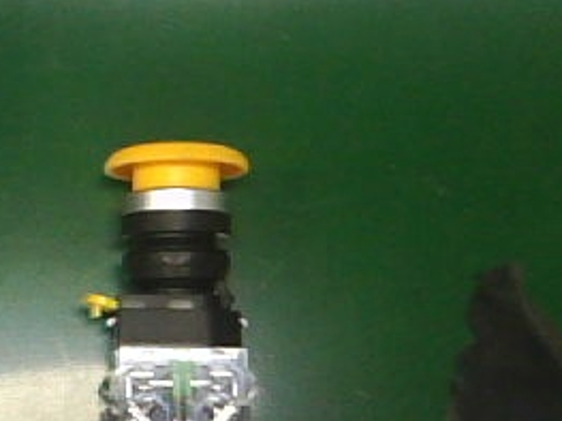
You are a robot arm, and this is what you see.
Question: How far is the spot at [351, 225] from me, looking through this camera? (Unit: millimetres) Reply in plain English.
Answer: From where the picture was taken, the spot at [351, 225] is about 306 mm away.

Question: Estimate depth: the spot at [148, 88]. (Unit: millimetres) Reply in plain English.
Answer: The camera sees the spot at [148, 88] at a depth of 303 mm.

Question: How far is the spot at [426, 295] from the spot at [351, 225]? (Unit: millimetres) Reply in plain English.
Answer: The estimated distance from the spot at [351, 225] to the spot at [426, 295] is 28 mm.

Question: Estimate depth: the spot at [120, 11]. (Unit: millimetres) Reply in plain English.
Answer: The distance between the lens and the spot at [120, 11] is 306 mm.

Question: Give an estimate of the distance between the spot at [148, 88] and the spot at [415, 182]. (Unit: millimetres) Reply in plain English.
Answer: The estimated distance from the spot at [415, 182] to the spot at [148, 88] is 82 mm.

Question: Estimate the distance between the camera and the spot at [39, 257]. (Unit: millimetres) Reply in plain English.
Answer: The depth of the spot at [39, 257] is 286 mm.

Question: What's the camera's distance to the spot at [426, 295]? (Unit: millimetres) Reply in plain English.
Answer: From where the picture was taken, the spot at [426, 295] is about 306 mm away.

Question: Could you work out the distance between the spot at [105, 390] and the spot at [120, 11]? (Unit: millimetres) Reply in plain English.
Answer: The distance separating the spot at [105, 390] and the spot at [120, 11] is roughly 111 mm.

